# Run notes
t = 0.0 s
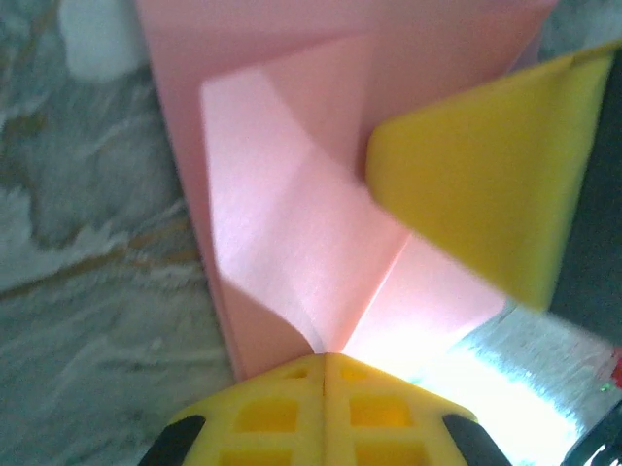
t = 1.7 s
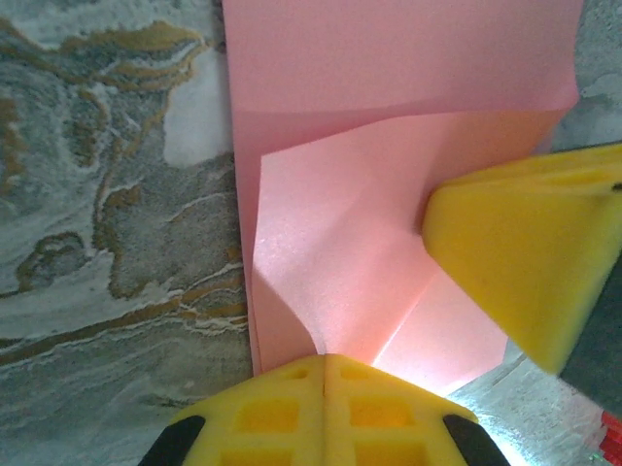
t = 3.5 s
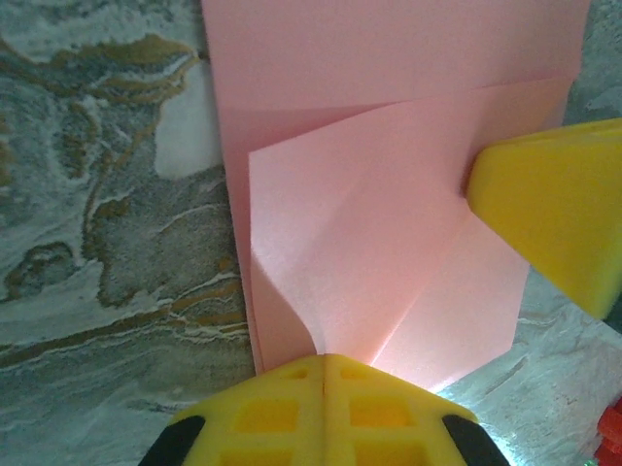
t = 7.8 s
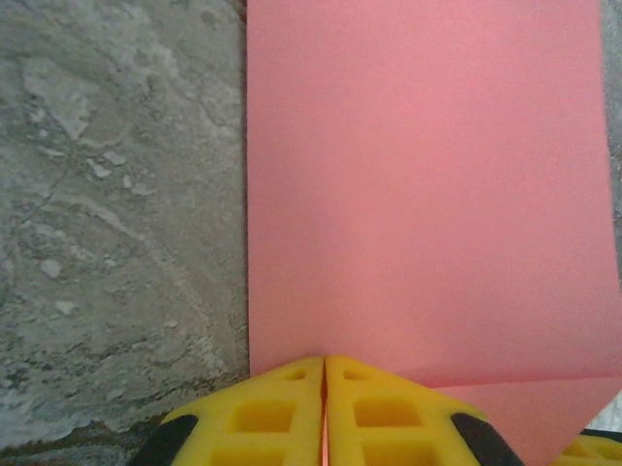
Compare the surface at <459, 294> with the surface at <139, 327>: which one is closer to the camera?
The surface at <139, 327>

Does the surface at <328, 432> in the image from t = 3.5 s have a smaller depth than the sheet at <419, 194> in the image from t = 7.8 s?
Yep

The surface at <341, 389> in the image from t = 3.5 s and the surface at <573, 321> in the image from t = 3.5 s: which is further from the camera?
The surface at <573, 321> in the image from t = 3.5 s

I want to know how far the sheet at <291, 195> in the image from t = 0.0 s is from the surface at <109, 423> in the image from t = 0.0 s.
2.1 inches

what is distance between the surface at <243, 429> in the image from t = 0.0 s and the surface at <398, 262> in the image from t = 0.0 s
2.0 inches

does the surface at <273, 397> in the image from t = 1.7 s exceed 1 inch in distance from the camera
Yep

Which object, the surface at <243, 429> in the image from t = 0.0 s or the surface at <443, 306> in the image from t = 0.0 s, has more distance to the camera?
The surface at <443, 306> in the image from t = 0.0 s

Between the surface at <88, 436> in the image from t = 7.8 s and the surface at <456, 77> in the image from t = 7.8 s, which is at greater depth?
The surface at <456, 77> in the image from t = 7.8 s

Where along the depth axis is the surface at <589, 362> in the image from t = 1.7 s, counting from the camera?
2.6 inches

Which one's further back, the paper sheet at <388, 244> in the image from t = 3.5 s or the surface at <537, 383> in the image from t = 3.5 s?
The surface at <537, 383> in the image from t = 3.5 s

